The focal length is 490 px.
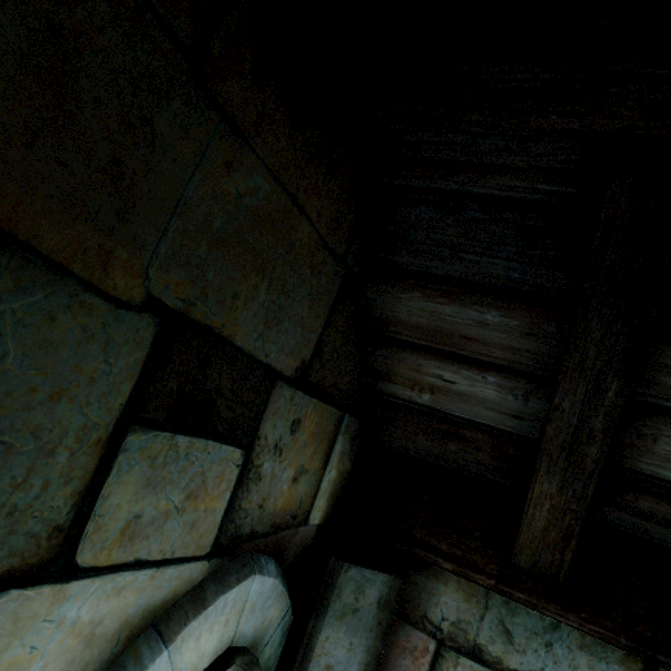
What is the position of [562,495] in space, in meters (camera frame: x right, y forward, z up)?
(0.75, 1.61, -0.53)

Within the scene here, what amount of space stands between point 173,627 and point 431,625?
1134 mm

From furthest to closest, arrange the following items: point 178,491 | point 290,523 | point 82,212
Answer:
point 290,523, point 178,491, point 82,212

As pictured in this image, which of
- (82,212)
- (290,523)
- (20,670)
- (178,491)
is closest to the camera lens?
(82,212)

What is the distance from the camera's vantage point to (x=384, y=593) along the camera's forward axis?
1903 millimetres

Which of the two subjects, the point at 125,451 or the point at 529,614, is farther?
the point at 529,614

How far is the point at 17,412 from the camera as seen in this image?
0.79m

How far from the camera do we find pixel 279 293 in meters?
1.36

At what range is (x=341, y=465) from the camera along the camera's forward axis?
2072 mm

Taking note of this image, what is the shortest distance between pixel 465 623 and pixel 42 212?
1.98 metres

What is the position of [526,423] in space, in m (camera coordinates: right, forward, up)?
(0.67, 1.72, -0.31)

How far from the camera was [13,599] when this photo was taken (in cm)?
86

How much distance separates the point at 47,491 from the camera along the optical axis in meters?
0.87

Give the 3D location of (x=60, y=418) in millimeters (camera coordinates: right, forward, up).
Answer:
(-475, 858, -144)

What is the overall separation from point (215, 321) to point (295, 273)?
34cm

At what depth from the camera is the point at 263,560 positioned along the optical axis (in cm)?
162

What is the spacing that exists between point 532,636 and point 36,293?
198 centimetres

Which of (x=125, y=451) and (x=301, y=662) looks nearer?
(x=125, y=451)

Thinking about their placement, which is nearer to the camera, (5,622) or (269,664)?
(5,622)

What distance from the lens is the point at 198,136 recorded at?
98 cm

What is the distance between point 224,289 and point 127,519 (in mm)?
542

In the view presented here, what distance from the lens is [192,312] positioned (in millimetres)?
1079

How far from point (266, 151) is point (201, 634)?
1266 millimetres
